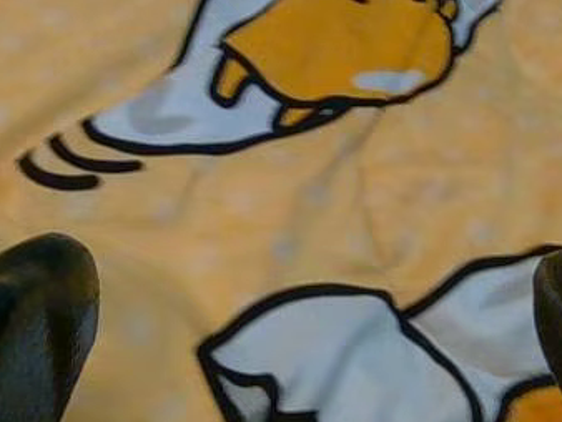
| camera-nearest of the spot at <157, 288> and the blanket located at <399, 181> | The spot at <157, 288> |
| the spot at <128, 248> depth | 24.2 cm |
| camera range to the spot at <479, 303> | 26.9 cm |
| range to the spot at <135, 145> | 27.0 cm |
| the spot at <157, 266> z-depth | 24.1 cm |
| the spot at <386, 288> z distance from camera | 26.2 cm |
